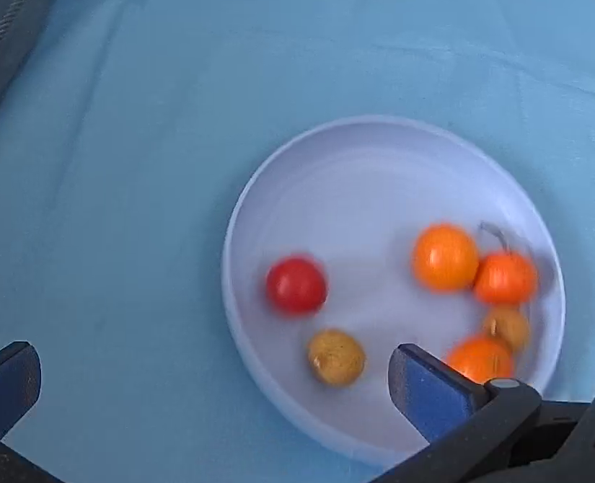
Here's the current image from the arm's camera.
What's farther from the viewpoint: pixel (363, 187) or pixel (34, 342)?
pixel (363, 187)
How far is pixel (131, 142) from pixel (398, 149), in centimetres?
approx. 16.1 centimetres
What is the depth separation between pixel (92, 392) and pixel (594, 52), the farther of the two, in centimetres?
approx. 17.8 centimetres
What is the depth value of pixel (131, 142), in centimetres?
approx. 30.4 centimetres
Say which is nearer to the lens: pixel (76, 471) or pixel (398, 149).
pixel (76, 471)
